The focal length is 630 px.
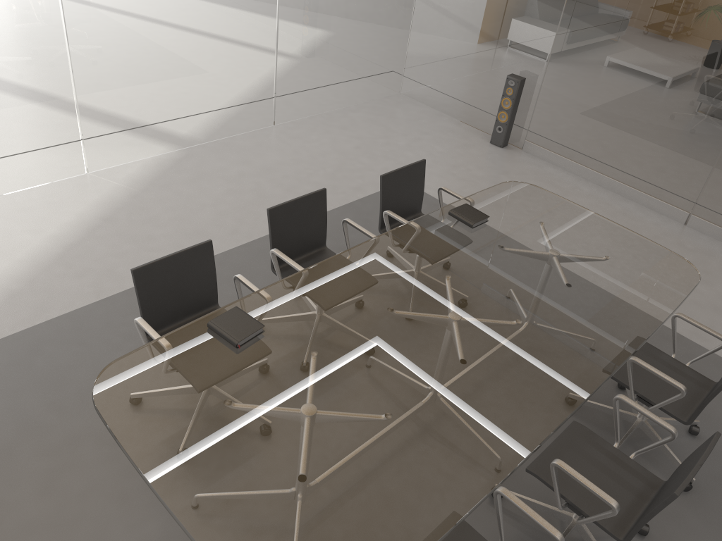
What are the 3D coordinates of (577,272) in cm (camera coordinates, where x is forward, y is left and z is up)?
(333, -115, -1)

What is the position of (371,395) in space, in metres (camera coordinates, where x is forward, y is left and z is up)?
(2.45, -0.04, -0.49)

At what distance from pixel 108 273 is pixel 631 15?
457cm

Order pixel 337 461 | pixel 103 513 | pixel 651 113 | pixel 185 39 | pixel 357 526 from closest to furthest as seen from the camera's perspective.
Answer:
pixel 357 526, pixel 337 461, pixel 103 513, pixel 185 39, pixel 651 113

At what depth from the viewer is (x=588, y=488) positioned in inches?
91.3

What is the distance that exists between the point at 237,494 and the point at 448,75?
5.63m

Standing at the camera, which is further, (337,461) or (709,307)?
(709,307)

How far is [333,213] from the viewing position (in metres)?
4.92

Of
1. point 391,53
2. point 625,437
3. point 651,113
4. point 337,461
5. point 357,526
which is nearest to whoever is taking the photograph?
point 357,526

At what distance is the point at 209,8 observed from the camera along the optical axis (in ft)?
16.5

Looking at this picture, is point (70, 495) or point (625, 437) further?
point (625, 437)

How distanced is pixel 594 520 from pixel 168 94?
4.43 metres

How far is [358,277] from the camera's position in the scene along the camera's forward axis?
3.07 meters

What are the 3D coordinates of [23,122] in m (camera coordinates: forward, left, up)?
(4.44, 2.40, 1.05)

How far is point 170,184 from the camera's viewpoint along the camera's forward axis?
501 centimetres

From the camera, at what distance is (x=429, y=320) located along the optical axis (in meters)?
2.86

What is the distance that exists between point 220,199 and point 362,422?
9.92 feet

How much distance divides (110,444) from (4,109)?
268 centimetres

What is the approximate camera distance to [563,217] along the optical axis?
3.81 m

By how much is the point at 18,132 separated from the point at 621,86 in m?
4.85

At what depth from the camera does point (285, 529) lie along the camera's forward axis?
6.42 ft

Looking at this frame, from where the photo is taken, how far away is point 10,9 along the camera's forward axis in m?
4.04

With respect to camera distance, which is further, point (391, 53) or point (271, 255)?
point (391, 53)
